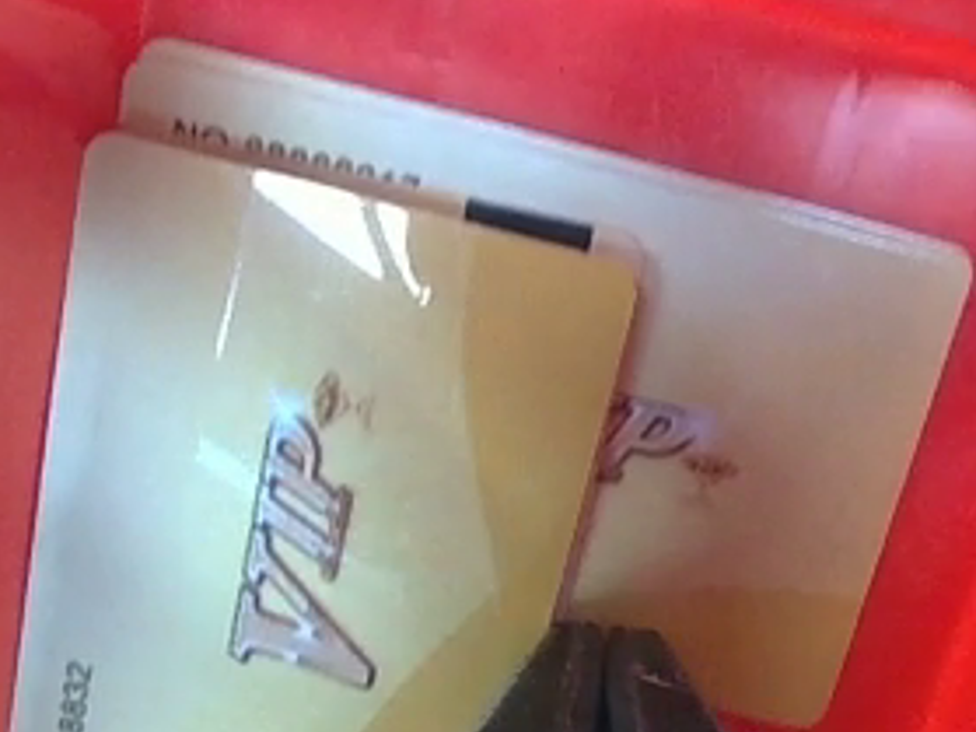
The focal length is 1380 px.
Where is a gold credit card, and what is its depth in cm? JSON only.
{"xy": [792, 337], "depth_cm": 14.3}
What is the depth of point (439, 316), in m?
0.140
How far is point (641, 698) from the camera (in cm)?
11.7
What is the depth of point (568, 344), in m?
0.142
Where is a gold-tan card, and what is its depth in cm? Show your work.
Location: (334, 401)
Edges: (40, 498), (563, 573)
Apparent size = √((563 - 40)² + (573 - 498)²) = 528 px
Physical size ≈ 5.6 cm
Depth = focal length × physical size / apparent size = 1380 × 5.6 / 528 = 14.6 cm
